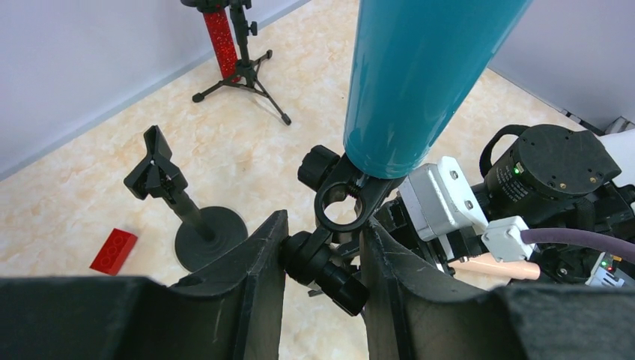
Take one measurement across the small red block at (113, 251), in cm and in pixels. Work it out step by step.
Real size: about 3.8 cm
Endpoints: (103, 245), (125, 259)
Size in pixels = sqrt((125 - 103)^2 + (259 - 245)^2) = 26 px
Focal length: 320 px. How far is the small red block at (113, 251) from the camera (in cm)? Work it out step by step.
Depth = focal length * real size / size in pixels = 320 * 3.8 / 26 = 46.8 cm
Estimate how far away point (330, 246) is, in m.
0.123
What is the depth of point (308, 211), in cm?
54.0
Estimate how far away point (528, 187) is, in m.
0.217
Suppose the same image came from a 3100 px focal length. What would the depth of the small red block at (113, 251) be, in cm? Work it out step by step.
Depth = focal length * real size / size in pixels = 3100 * 3.8 / 26 = 453.1 cm
